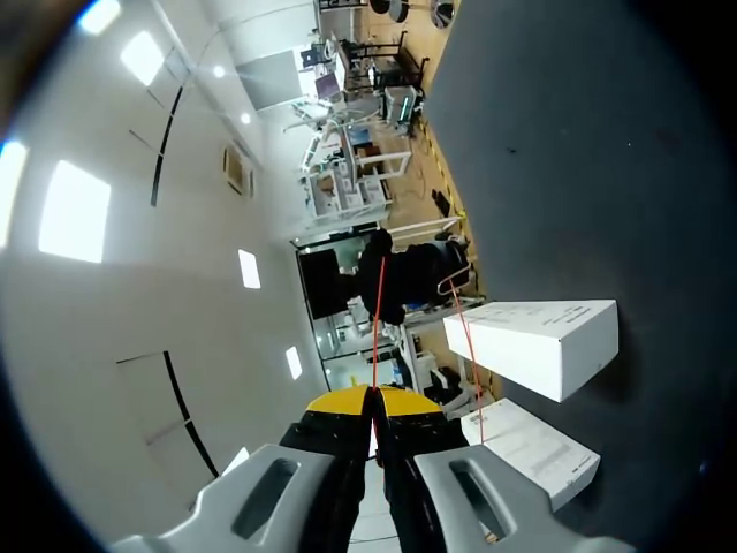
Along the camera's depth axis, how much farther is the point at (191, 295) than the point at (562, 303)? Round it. My estimate is 1.7 metres.
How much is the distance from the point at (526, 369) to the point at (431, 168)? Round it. Looks like 2.5 metres.
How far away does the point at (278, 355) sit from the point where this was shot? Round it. Maybe 3.9 metres.
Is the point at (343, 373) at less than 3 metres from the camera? no
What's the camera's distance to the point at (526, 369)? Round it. Roughly 0.2 metres from the viewpoint.
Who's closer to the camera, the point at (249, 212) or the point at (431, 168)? Looks like the point at (431, 168).
